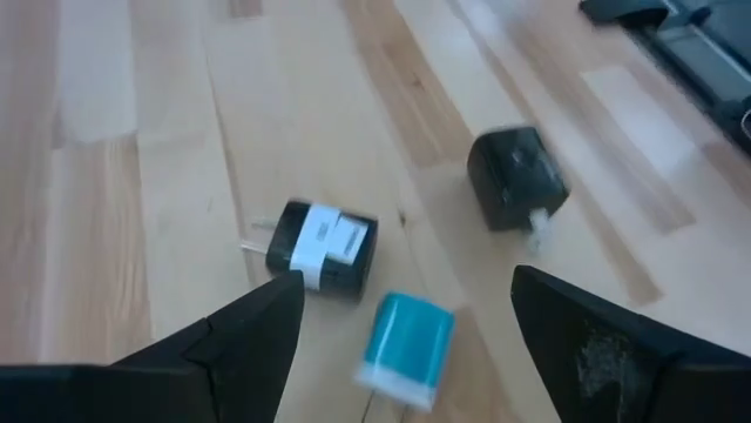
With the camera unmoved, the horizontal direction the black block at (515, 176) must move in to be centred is left.
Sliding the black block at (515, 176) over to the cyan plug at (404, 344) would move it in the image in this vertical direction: down.
